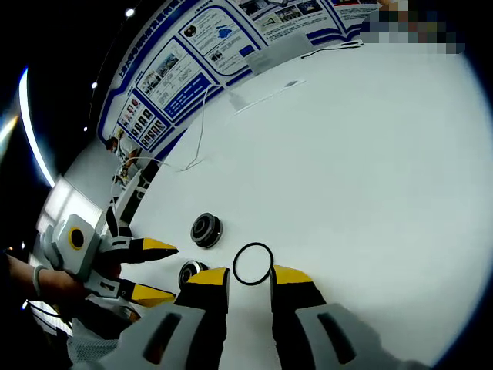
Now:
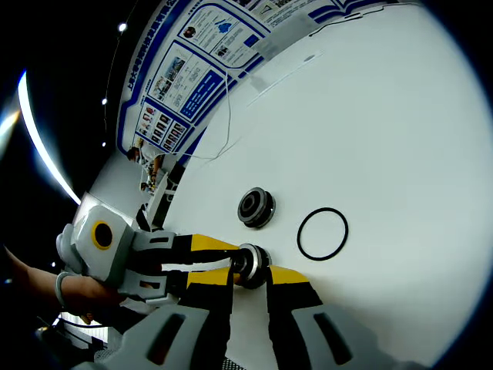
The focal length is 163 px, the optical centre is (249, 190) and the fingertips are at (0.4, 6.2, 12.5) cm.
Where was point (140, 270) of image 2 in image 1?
[102, 273]
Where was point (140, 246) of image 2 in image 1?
[105, 248]
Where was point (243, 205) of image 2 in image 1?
[195, 227]
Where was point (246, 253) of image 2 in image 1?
[192, 268]
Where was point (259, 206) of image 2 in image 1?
[208, 230]
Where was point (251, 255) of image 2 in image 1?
[195, 271]
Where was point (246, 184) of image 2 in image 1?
[204, 204]
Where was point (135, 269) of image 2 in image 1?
[98, 271]
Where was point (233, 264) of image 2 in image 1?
[181, 276]
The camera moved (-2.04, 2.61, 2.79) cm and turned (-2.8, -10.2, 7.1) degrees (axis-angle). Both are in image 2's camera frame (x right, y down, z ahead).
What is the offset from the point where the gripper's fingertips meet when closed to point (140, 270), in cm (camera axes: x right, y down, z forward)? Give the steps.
Match in image 1: (102, 273)
Lens distortion: too large to triangulate
Estimated depth ~ 13.5 cm
Right of the camera ~ -12.1 cm
Down from the camera ~ 9.0 cm
From the fingertips = (right, down, depth) - fingertips = (-12.1, 9.0, 13.5) - (0.4, 6.2, 12.5) = (-12.5, 2.8, 1.0) cm
If I closed now, would that point be between the fingertips? no
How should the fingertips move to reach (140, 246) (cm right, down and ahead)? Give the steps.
Match in image 1: (105, 248)
Lens distortion: too large to triangulate
Estimated depth ~ 14.4 cm
Right of the camera ~ -12.1 cm
Down from the camera ~ 6.2 cm
From the fingertips = (right, down, depth) - fingertips = (-12.1, 6.2, 14.4) - (0.4, 6.2, 12.5) = (-12.5, 0.0, 1.9) cm
If I closed now, would that point be between the fingertips? no
